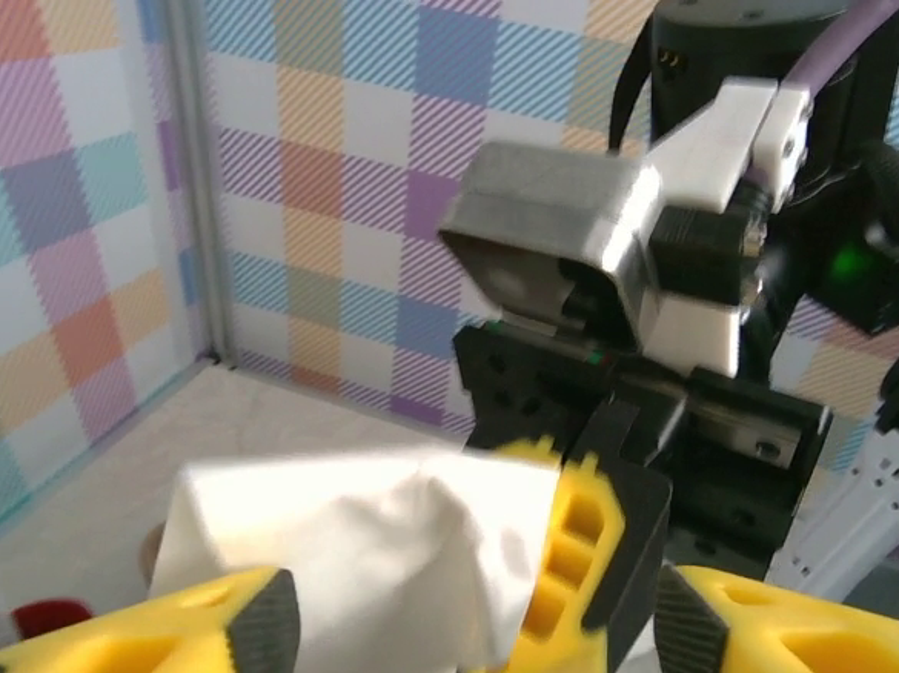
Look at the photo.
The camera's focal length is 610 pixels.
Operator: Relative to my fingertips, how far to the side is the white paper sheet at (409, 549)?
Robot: 0.01 meters left
